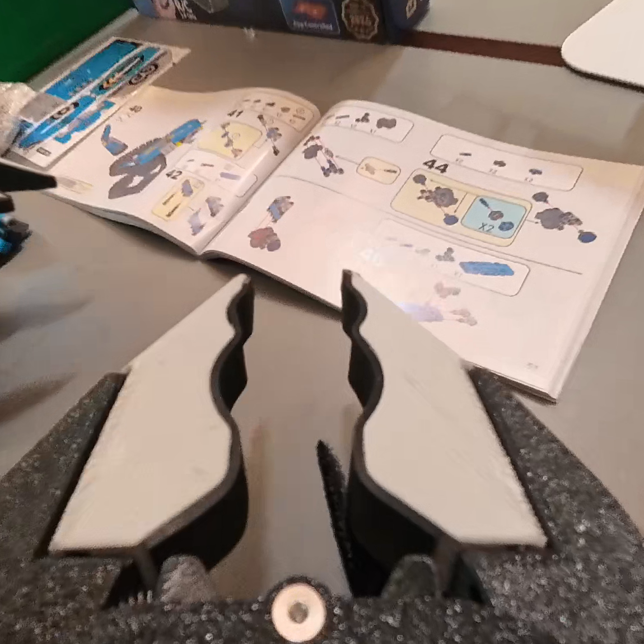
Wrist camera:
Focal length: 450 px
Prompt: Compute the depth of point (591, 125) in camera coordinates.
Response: 0.237 m.

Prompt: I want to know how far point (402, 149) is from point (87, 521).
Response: 0.229 m.

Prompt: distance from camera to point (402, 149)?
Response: 0.243 m.

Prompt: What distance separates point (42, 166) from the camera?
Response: 0.347 m.

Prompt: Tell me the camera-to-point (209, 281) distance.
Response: 0.237 m.

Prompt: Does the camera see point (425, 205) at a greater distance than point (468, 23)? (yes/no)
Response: No.

